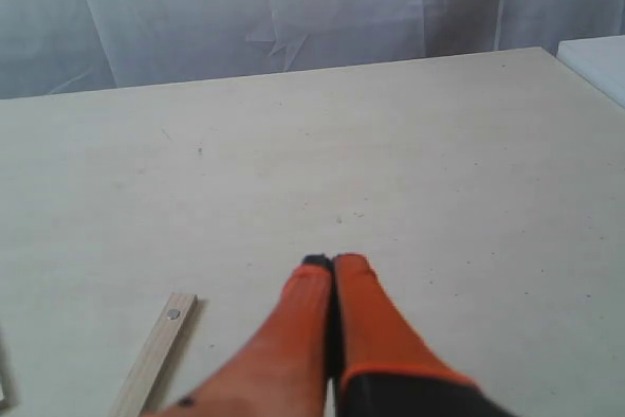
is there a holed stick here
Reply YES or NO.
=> YES
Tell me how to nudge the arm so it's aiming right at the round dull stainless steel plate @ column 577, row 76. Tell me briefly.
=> I can't find the round dull stainless steel plate in this picture.
